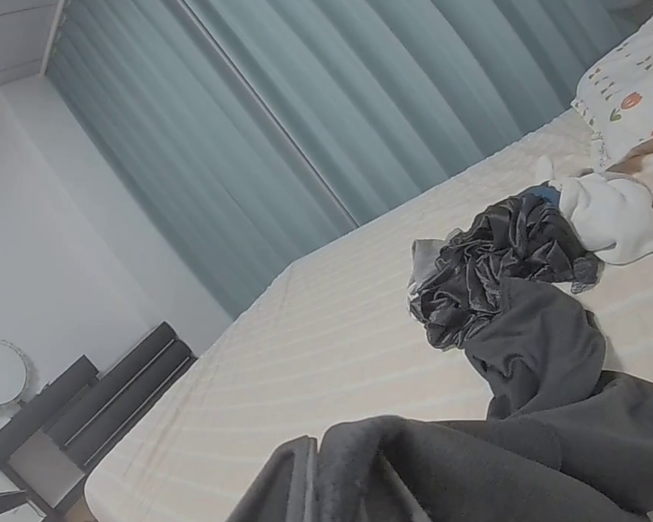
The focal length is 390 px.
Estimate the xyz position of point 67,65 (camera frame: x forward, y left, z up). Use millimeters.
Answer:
(2559, 2093, 1564)

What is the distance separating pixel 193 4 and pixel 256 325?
174.8cm

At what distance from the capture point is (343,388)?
28.14 inches

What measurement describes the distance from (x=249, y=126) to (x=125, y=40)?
112.1 cm

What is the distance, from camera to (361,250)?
4.691 feet

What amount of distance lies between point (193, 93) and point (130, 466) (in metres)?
2.011

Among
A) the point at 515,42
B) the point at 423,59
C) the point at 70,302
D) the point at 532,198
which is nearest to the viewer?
the point at 532,198

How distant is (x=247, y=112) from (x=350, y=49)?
72.5 cm

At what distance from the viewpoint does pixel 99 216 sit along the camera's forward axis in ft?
9.116

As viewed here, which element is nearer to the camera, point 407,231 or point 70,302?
point 407,231

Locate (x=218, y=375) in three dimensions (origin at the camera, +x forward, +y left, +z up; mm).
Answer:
(1255, 357, -383)

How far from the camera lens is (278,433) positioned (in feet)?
2.357

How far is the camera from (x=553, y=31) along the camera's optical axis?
124.9 cm

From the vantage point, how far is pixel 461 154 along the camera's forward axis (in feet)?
5.585

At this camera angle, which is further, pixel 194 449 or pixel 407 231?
pixel 407 231

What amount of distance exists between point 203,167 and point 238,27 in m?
0.969

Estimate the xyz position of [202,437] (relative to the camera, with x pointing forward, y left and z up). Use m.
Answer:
(0.909, 0.306, -0.443)

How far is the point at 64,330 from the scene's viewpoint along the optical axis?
2.667 meters

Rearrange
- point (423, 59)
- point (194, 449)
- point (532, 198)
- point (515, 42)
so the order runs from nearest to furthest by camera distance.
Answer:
point (532, 198), point (194, 449), point (515, 42), point (423, 59)

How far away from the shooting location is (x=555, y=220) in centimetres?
50.4

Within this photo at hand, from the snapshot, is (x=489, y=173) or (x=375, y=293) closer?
(x=375, y=293)

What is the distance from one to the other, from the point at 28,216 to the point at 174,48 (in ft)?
6.321

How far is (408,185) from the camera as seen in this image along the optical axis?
1912mm
